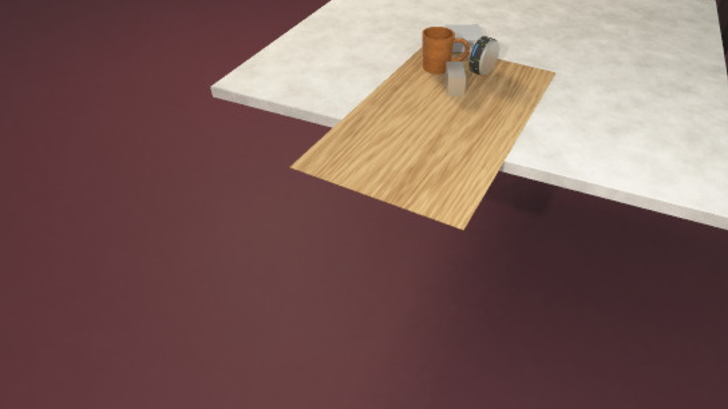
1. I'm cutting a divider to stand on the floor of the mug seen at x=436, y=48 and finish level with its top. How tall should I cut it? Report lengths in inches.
3
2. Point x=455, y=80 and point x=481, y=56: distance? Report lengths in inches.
4
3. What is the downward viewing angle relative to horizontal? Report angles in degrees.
42
